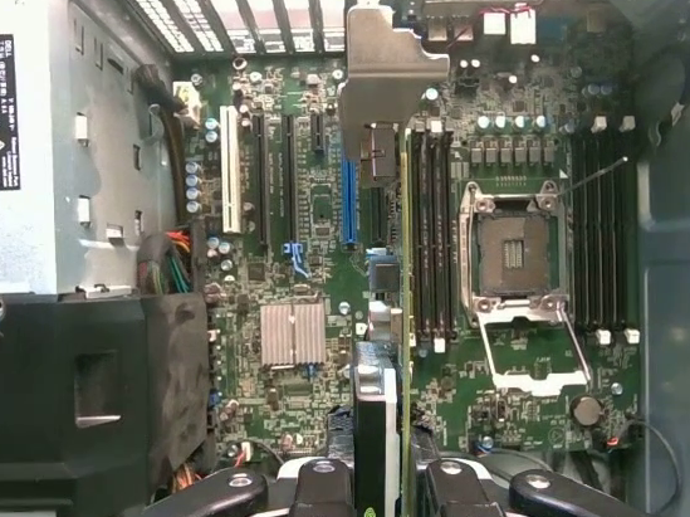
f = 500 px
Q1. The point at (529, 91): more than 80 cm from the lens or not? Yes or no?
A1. No.

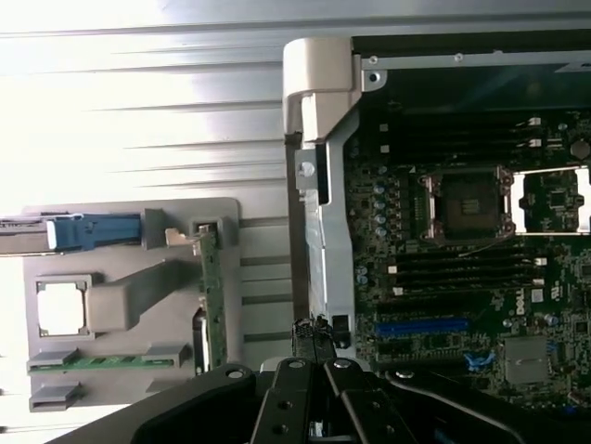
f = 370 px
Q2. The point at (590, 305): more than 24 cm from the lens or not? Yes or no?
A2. Yes.

